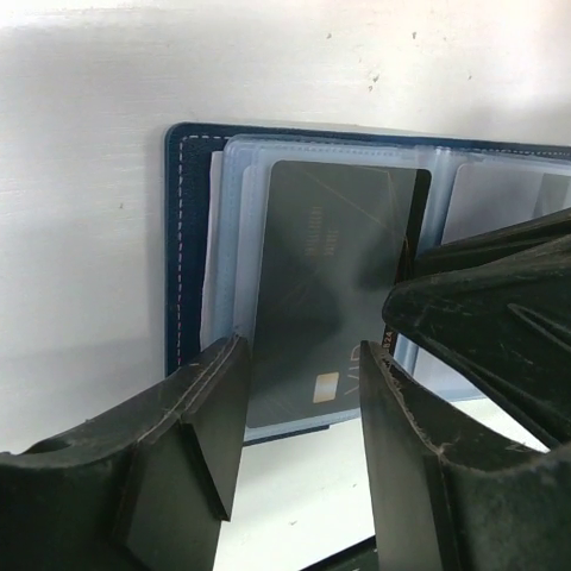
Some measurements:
Input: how far is the dark card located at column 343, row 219 in front of gripper along the direction its pointing
Output: 3.4 centimeters
Input: Say whether the dark card is left of the gripper. (Y/N)
Output: N
